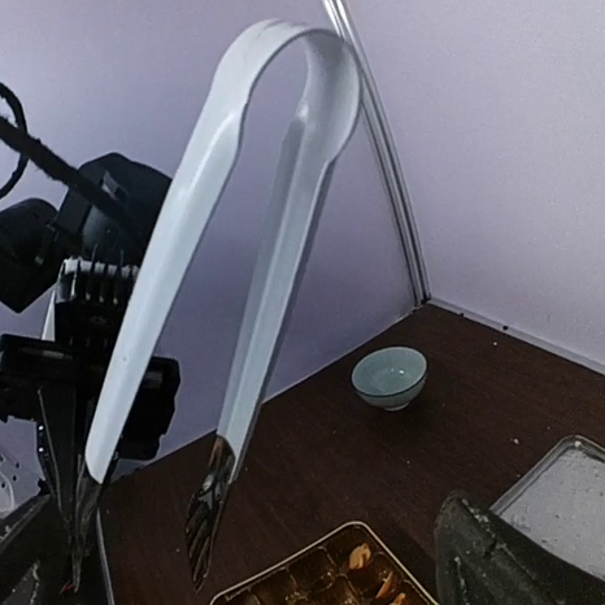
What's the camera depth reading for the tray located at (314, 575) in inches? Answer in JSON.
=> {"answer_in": 14.9}
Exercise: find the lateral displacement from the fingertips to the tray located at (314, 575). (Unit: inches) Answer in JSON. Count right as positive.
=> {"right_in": 2.8}
